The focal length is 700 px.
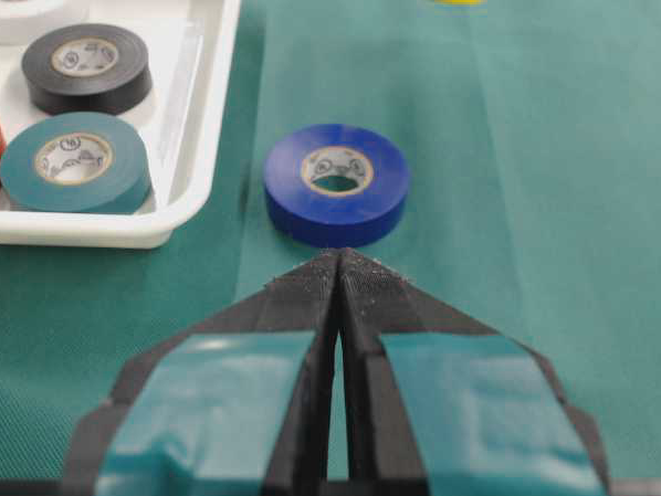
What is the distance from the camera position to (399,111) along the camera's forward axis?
35.7 centimetres

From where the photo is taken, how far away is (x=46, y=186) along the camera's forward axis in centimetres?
27.4

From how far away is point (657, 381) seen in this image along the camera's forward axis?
26.1 cm

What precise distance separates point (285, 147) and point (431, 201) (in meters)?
0.070

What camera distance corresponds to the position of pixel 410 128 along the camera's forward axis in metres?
0.348

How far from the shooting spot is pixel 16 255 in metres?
0.281

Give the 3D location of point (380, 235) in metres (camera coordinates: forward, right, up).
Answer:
(0.296, 0.021, 0.005)

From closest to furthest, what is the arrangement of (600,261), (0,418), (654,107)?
(0,418) < (600,261) < (654,107)

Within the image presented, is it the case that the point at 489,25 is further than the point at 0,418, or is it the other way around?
the point at 489,25

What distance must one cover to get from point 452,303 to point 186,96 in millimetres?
173

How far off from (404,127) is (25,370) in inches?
8.06

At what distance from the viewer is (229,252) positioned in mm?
287

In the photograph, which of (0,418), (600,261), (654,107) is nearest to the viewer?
(0,418)

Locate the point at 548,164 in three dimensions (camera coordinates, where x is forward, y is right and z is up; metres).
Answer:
(0.338, 0.104, 0.040)

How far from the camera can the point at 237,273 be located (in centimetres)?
28.0

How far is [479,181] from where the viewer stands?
12.83 inches

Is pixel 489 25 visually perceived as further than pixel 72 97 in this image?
Yes

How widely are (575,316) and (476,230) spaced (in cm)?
5.5

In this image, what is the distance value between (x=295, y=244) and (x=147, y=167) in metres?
0.070

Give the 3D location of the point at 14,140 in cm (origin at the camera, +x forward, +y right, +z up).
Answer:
(29.0, -13.2, 4.5)

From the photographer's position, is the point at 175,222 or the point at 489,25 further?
the point at 489,25

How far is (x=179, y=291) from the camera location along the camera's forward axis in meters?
0.273

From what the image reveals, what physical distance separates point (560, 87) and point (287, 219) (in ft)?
0.605
